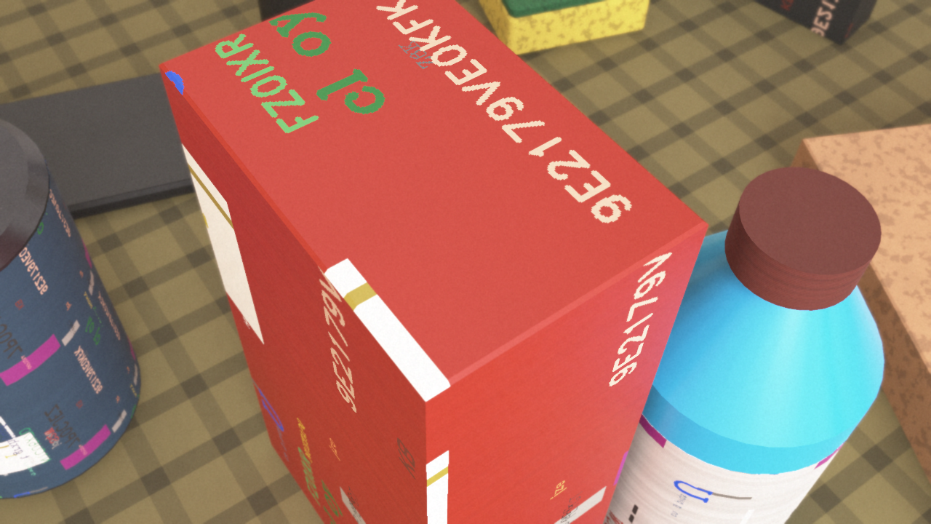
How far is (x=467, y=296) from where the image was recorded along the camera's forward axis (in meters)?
0.160

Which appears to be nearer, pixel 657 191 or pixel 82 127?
pixel 657 191

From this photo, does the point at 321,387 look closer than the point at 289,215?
No

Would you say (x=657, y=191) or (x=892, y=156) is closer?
(x=657, y=191)

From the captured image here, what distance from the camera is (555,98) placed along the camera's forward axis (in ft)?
0.624

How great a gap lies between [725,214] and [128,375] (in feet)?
0.790

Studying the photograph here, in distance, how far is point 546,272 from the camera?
0.164 metres

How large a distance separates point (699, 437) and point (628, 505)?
56 millimetres

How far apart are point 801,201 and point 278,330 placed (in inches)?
4.73

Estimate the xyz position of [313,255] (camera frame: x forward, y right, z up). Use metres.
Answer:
(0.165, -0.026, 0.001)

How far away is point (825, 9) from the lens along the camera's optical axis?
45.8 centimetres

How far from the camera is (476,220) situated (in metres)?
0.171

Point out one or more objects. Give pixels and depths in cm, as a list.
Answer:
- bottle [760,360]: 21.5 cm

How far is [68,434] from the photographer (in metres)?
0.298

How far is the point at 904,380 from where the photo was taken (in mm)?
333

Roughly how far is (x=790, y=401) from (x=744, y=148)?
0.225m

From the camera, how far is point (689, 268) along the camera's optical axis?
0.182 m

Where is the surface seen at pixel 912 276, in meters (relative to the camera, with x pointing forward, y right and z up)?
(0.341, 0.159, -0.005)
